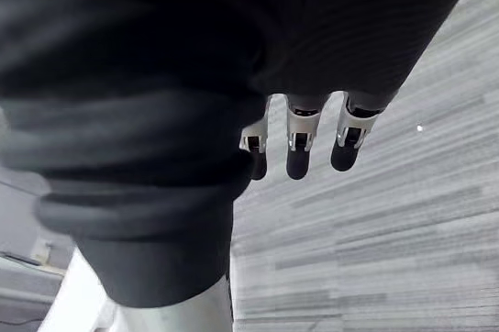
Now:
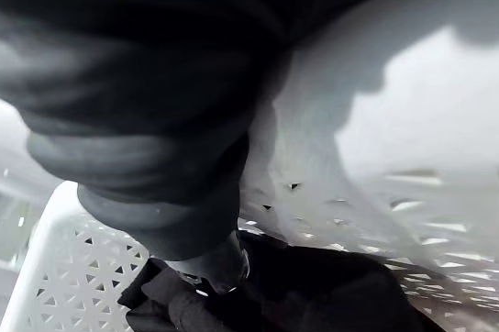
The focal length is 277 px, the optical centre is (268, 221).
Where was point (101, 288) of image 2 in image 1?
out of view
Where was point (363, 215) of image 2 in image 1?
out of view
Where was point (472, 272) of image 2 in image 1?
out of view
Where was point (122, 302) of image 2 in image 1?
out of view
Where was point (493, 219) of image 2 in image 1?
out of view
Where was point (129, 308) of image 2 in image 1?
out of view
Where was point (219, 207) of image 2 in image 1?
on the gripper
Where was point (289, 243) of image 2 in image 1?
out of view
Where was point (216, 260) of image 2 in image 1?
on the gripper
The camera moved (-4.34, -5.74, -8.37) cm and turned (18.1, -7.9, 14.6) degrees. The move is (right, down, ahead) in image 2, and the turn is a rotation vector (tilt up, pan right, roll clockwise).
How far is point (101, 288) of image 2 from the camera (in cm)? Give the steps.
Same point in image 1: out of view, so can't triangulate
Estimated depth ≈ 18.9 cm
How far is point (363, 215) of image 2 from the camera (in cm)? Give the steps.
Same point in image 1: out of view, so can't triangulate
Estimated depth ≈ 8.0 cm
